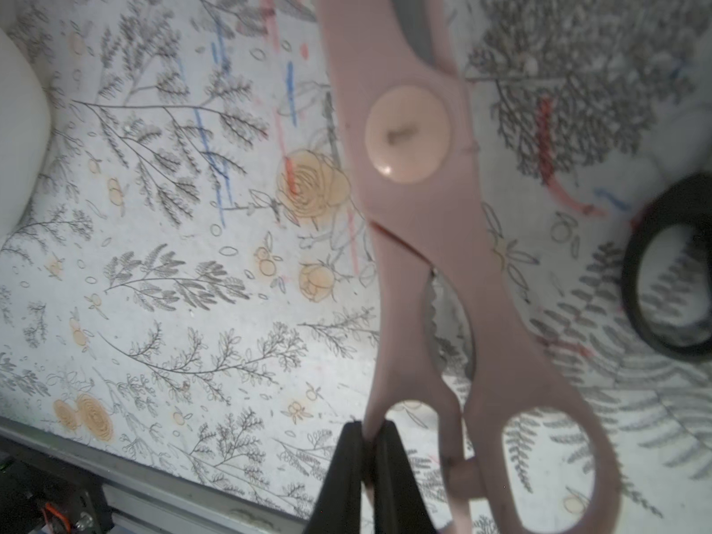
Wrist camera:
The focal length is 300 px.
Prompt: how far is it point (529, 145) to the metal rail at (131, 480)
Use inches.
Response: 13.3

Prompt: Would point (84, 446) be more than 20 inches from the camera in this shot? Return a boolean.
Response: False

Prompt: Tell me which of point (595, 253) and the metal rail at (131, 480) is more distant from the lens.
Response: metal rail at (131, 480)

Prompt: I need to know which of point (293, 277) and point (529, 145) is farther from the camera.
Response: point (293, 277)

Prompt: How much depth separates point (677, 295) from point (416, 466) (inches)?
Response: 2.1

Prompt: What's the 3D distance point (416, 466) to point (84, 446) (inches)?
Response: 11.4

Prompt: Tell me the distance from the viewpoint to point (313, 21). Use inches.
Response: 4.3

